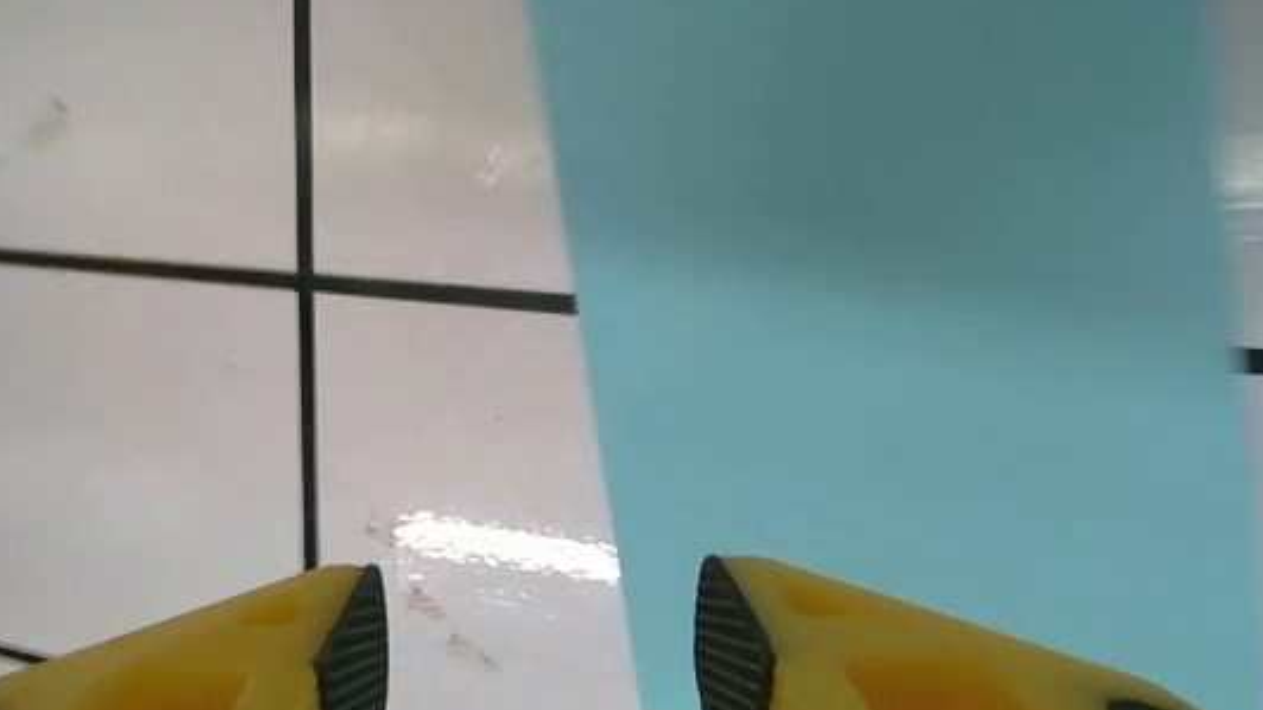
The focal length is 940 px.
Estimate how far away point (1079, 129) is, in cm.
14.1
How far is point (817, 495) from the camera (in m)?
0.161
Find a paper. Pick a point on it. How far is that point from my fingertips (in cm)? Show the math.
Where the fingertips would meet: pixel (542, 610), depth ≈ 9.3 cm
Paper: pixel (879, 160), depth ≈ 15.0 cm
Ahead = object depth − fingertip depth = 15.0 − 9.3 = 5.7 cm
Right of the fingertips ≈ 5.6 cm
Down from the fingertips ≈ -5.1 cm
Total distance = √(ahead² + right² + down²) = √(5.7² + 5.6² + (-5.1)²) = 9.5 cm
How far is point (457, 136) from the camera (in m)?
0.174
